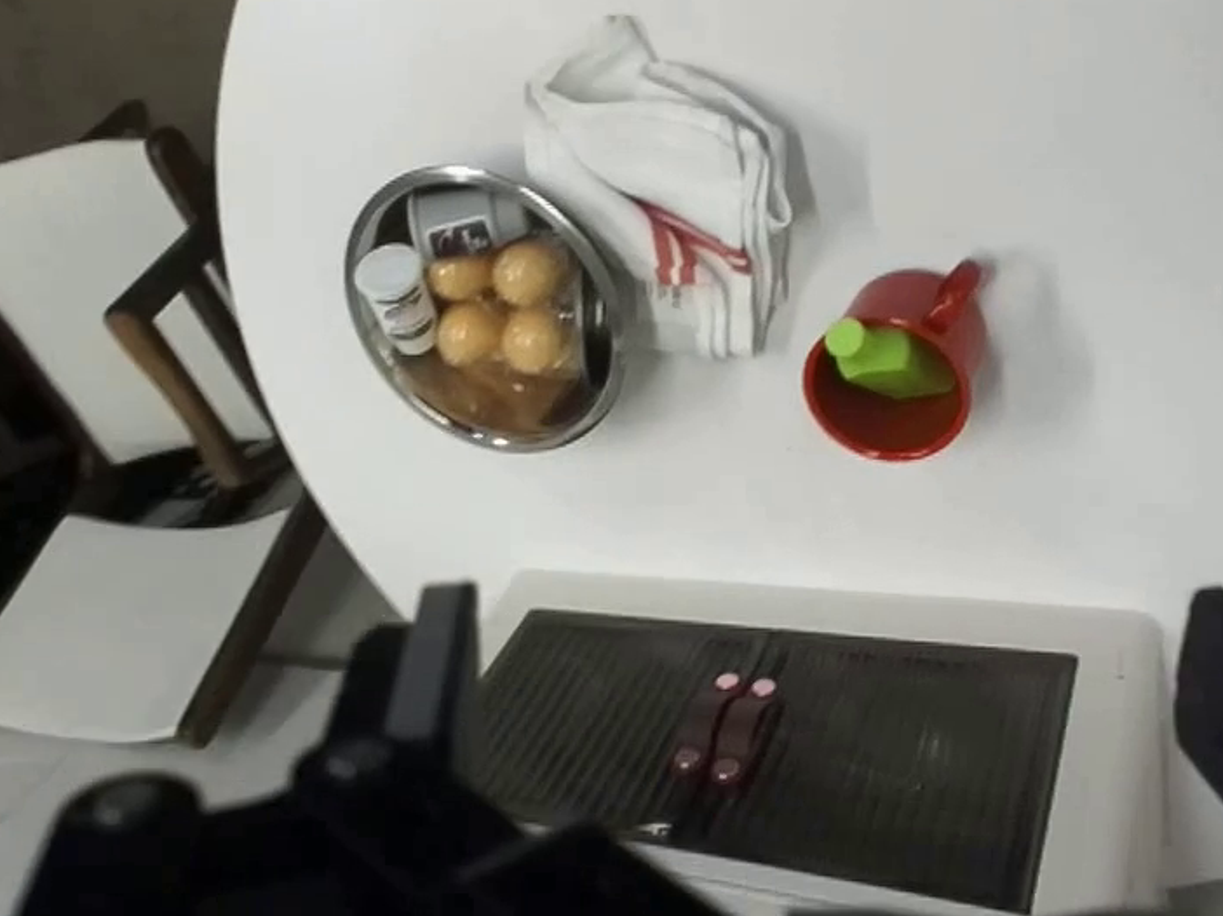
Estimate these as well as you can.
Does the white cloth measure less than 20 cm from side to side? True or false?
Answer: True.
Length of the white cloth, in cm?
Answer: 19.4 cm.
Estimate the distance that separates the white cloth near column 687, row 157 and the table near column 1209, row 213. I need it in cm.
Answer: 28.0 cm.
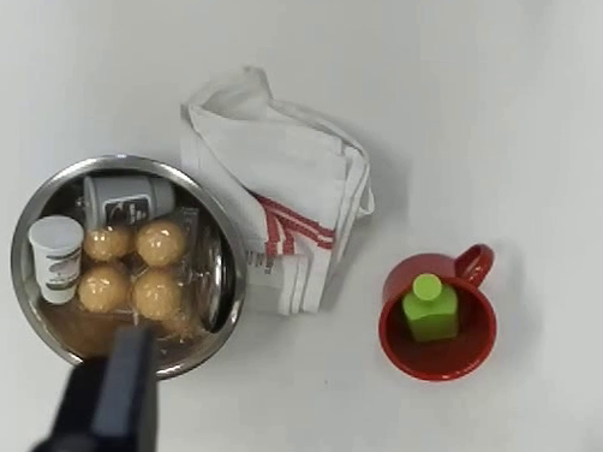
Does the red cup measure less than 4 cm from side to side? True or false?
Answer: False.
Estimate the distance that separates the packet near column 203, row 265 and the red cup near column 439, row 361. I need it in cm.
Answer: 21.3 cm.
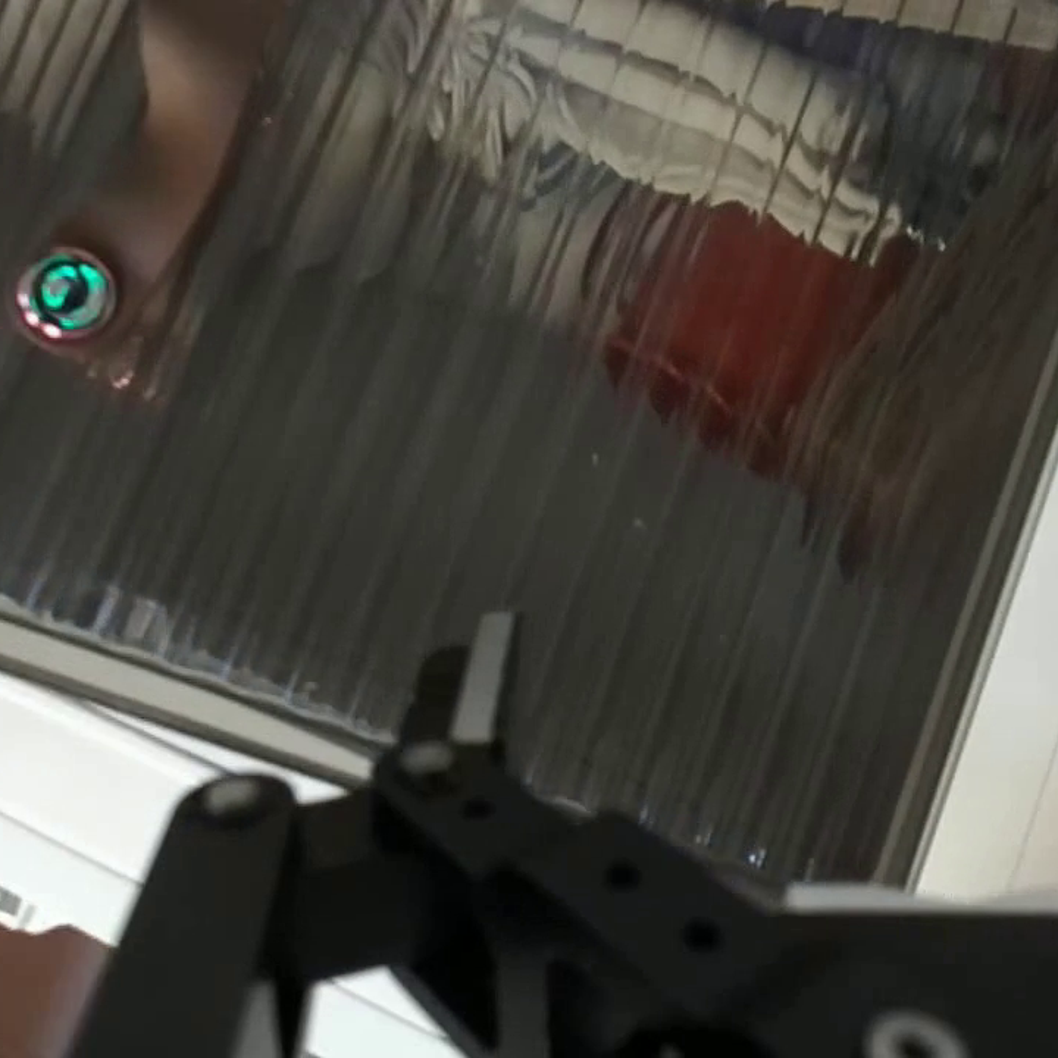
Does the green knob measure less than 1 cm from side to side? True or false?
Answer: False.
